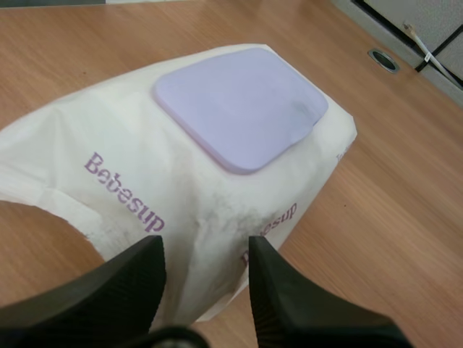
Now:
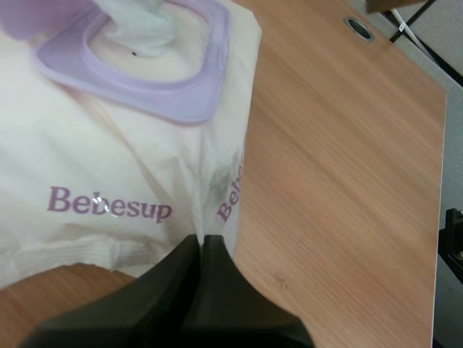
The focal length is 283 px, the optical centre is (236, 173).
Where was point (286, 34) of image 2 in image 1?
[312, 70]
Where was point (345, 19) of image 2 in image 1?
[369, 51]
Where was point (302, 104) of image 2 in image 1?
hidden
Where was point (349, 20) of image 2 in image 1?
[374, 52]
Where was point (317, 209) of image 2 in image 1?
[345, 243]
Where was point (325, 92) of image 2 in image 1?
hidden
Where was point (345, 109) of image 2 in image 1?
[371, 141]
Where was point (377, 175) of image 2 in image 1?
[405, 208]
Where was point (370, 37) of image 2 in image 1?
[394, 68]
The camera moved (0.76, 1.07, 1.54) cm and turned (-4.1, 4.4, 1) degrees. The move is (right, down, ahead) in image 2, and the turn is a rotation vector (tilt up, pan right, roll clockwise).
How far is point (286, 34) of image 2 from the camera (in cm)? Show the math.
In image 1: (312, 70)
Lens distortion: small
Without the rotation = (312, 70) rotated by (4.1, -4.4, -1) degrees = (289, 47)
Disparity in y = 47 - 34 = 13 px
Pixels from centre = 47 - 173 = -126 px
Depth = (focal length × move down - pixels from centre × move ahead) / disparity = (283 × 1.07 - (-126) × 1.54) / 13 = (302.81 - (-194.04)) / 13 = 496.85 / 13 = 38.2 cm
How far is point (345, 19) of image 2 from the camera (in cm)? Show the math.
In image 1: (369, 51)
Lens distortion: small
Without the rotation = (369, 51) rotated by (4.1, -4.4, -1) degrees = (345, 29)
Disparity in y = 29 - 19 = 10 px
Pixels from centre = 29 - 173 = -144 px
Depth = (focal length × move down - pixels from centre × move ahead) / disparity = (283 × 1.07 - (-144) × 1.54) / 10 = (302.81 - (-221.76)) / 10 = 524.57 / 10 = 52.5 cm
